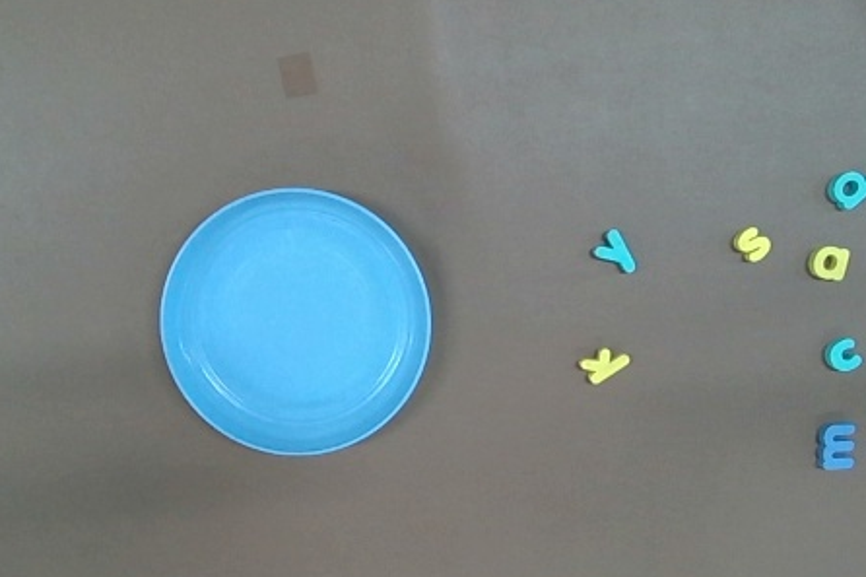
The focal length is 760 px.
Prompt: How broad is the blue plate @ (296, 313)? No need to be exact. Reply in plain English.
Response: Best guess: 20 centimeters.

